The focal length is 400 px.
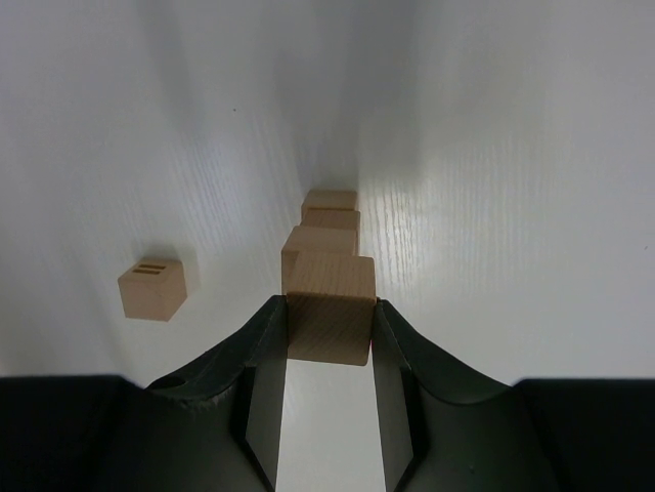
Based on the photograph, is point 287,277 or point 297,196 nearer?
point 287,277

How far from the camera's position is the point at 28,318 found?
0.308 metres

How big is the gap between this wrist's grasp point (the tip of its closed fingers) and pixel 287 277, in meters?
0.027

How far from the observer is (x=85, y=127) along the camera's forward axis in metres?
0.240

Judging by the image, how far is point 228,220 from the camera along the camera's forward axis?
0.259m

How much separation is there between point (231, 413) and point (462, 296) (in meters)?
0.225

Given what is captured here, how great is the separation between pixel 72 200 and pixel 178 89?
108 millimetres

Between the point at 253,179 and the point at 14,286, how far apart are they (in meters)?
0.206

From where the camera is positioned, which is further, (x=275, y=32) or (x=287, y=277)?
(x=275, y=32)

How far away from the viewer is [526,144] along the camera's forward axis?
22.2 centimetres

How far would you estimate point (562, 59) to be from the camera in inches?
8.02

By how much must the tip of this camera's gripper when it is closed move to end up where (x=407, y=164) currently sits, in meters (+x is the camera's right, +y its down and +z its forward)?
(0.045, -0.072, 0.084)

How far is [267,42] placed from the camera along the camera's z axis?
21.2cm

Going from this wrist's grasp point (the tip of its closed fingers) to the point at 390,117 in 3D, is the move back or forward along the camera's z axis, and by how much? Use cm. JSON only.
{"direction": "forward", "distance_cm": 7.4}

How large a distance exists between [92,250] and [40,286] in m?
0.058

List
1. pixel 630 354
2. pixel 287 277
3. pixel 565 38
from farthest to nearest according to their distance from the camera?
pixel 630 354
pixel 565 38
pixel 287 277

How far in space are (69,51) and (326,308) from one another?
0.705 feet

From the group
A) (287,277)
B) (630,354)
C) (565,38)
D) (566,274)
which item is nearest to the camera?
(287,277)

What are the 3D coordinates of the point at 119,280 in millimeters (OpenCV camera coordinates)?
(-136, 18, 252)

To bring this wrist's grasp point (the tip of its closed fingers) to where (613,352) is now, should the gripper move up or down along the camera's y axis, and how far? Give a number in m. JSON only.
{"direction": "down", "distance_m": 0.048}

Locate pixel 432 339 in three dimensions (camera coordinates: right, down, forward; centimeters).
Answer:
(6.9, 6.2, 28.3)

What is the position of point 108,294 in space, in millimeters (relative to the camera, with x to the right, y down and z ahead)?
(-165, 32, 292)

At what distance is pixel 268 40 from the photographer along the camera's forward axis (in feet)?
0.695

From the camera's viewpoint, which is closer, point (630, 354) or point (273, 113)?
point (273, 113)

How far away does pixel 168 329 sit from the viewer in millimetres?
301

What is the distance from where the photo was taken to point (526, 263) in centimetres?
25.3

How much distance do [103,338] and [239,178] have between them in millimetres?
178
